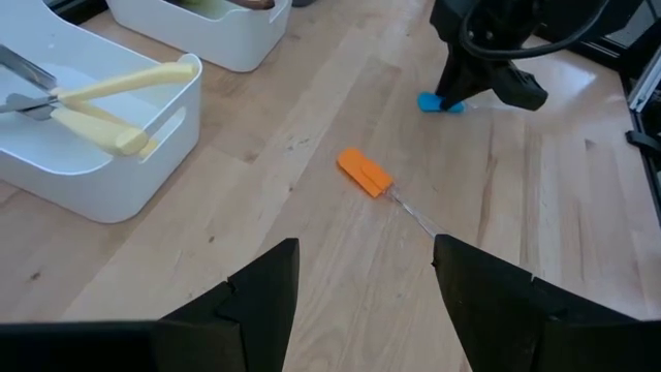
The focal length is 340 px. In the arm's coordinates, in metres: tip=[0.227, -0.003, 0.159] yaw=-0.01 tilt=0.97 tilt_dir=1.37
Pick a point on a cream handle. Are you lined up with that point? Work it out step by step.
Cream handle: at (170, 72)
Where the gripper would land if lowered vertically: (287, 341)
Error right in the image ≈ -0.114 m
Error up in the image ≈ 0.168 m
Image right, in the arm's axes = (cos(yaw), sin(yaw)) = (cos(-0.01), sin(-0.01)) = (1.000, -0.010)
Image up, in the arm's axes = (-sin(yaw), cos(yaw)) = (0.010, 1.000)
Move = error right · image right + error up · image up = -0.114 · (1.000, -0.010) + 0.168 · (0.010, 1.000) = (-0.112, 0.169) m
New position = tip + move = (0.227, -0.003) + (-0.112, 0.169) = (0.115, 0.166) m
Length of the move = √((-0.112)² + 0.169²) = 0.203 m
Lined up (within 0.02 m)? 0.203 ≥ 0.02, so no
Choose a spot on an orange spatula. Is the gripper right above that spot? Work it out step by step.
Orange spatula: at (362, 168)
Where the gripper would land if lowered vertically: (287, 341)
Error right in the image ≈ 0.061 m
Error up in the image ≈ 0.163 m
Image right, in the arm's axes = (cos(yaw), sin(yaw)) = (cos(-0.01), sin(-0.01)) = (1.000, -0.010)
Image up, in the arm's axes = (-sin(yaw), cos(yaw)) = (0.010, 1.000)
Move = error right · image right + error up · image up = 0.061 · (1.000, -0.010) + 0.163 · (0.010, 1.000) = (0.063, 0.162) m
New position = tip + move = (0.227, -0.003) + (0.063, 0.162) = (0.290, 0.159) m
Length of the move = √(0.063² + 0.162²) = 0.174 m
Lined up (within 0.02 m)? 0.174 ≥ 0.02, so no
